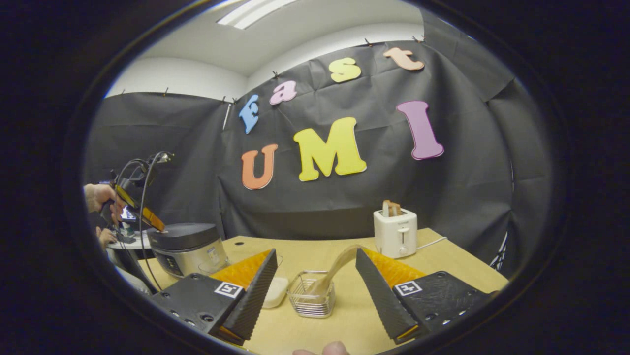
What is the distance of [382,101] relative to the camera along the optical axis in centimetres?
59.8

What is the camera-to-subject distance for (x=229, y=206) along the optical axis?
111.0 centimetres

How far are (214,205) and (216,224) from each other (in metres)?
0.17

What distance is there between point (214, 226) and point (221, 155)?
41.09 inches

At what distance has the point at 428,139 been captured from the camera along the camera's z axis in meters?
0.50

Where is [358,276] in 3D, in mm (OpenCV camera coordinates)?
(128, 270, 385)

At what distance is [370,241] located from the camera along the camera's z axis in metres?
0.66

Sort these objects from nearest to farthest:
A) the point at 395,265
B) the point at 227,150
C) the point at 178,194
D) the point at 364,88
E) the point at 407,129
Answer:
the point at 395,265, the point at 407,129, the point at 364,88, the point at 178,194, the point at 227,150

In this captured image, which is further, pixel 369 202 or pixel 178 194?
pixel 178 194

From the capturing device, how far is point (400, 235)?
1.373ft

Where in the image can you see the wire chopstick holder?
[311,294]

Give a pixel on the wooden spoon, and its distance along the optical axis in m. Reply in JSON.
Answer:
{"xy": [335, 268], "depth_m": 0.217}

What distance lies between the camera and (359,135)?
65.7 centimetres

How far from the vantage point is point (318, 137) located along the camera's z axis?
766 mm

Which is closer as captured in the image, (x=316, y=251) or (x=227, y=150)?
(x=316, y=251)

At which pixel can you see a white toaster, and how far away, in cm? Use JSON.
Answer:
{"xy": [395, 232], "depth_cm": 42.5}

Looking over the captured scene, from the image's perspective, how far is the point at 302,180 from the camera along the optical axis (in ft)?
2.67

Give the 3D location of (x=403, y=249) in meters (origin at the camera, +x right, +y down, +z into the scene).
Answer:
(0.279, 0.199, 0.410)

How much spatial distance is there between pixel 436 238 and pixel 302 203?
0.66 m

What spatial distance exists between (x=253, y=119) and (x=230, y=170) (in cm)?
49.1
